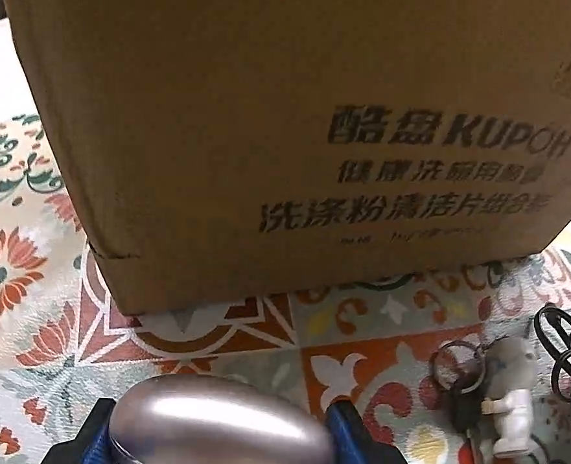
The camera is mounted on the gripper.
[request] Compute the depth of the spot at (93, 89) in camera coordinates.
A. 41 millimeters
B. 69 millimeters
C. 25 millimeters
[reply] B
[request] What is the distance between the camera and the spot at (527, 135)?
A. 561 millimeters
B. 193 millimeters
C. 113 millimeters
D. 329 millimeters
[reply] C
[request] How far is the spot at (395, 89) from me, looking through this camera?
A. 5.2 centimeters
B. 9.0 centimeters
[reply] B
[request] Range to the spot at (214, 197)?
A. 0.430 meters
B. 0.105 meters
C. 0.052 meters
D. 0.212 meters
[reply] B
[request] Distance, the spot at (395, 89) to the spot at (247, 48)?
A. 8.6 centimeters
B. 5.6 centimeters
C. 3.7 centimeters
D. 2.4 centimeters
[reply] C
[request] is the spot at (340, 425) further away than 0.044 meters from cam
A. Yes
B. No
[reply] A
